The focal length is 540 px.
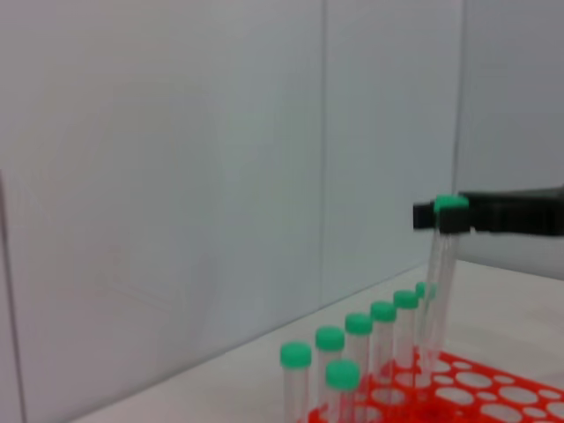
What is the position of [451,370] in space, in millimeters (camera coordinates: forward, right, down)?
(460, 149, 133)

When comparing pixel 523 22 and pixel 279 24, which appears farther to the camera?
pixel 523 22

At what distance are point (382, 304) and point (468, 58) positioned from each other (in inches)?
24.41

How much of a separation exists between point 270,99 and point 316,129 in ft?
0.30

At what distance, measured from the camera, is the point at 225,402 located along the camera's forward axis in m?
0.51

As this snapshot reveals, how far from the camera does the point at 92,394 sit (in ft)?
1.62

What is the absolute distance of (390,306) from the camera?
42.9 cm

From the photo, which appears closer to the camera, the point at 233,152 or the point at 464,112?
the point at 233,152

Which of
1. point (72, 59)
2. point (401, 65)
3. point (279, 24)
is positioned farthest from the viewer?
point (401, 65)

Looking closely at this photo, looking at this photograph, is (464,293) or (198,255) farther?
(464,293)

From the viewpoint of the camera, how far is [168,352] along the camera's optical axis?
21.65 inches

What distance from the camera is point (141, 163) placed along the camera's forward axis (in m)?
0.49

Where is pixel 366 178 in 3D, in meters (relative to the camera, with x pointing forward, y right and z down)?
(0.755, 0.127, -0.050)

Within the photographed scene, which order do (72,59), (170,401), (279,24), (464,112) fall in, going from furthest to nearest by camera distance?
1. (464,112)
2. (279,24)
3. (170,401)
4. (72,59)

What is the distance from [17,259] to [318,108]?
381 mm

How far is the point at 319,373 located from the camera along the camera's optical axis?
0.38 metres

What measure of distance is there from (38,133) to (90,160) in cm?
4.8

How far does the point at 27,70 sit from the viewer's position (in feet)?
1.34

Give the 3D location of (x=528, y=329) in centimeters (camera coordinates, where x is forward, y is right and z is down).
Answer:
(67.8, 31.5, 14.4)

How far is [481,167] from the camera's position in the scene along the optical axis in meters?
0.92

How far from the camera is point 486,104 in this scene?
2.935 feet

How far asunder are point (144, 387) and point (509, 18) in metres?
0.76

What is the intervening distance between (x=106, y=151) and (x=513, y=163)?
67.7cm
